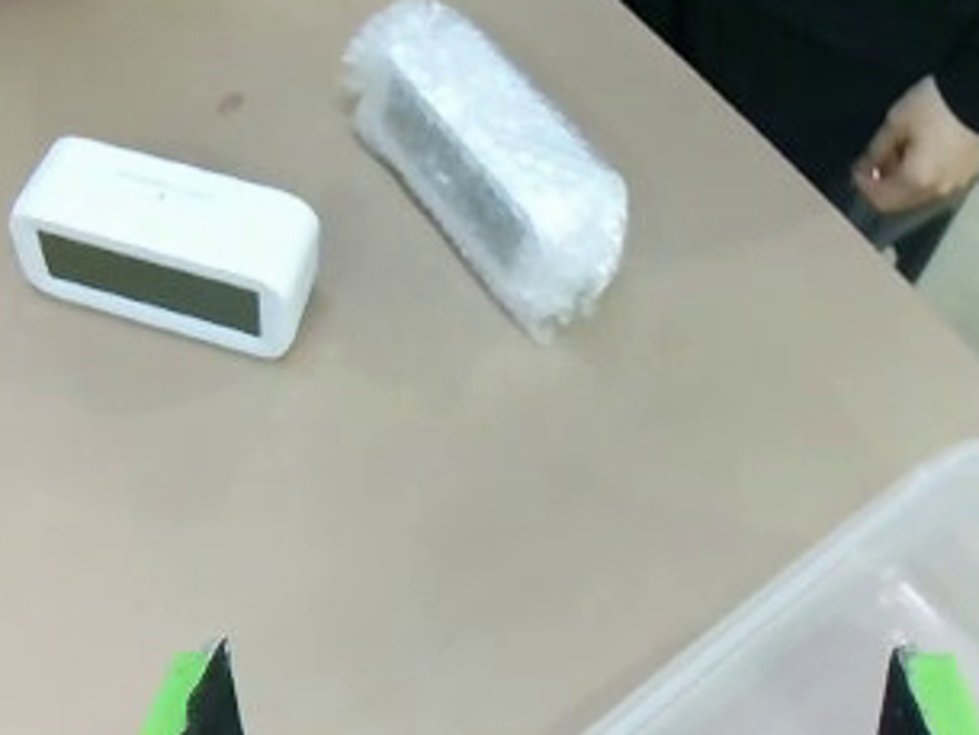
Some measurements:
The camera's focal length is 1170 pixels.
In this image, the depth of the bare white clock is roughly 488 mm.
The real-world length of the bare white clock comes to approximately 140 mm.
